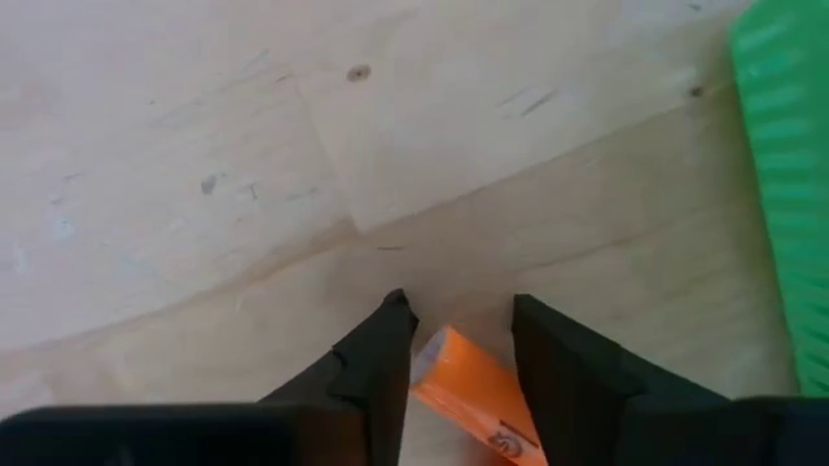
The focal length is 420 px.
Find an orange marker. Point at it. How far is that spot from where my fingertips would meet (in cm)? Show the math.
Where the fingertips would meet: at (456, 310), depth ≈ 11.0 cm
Orange marker: at (469, 396), depth ≈ 9.8 cm
Ahead = object depth - fingertip depth = 9.8 - 11.0 = -1.2 cm
Right of the fingertips ≈ 0.2 cm
Down from the fingertips ≈ 1.8 cm
Straight-line distance = sqrt(ahead^2 + right^2 + down^2) = sqrt((-1.2)^2 + 0.2^2 + 1.8^2) = 2.2 cm
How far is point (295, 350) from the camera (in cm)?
10.6
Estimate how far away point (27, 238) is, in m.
0.099
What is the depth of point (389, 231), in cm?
9.8
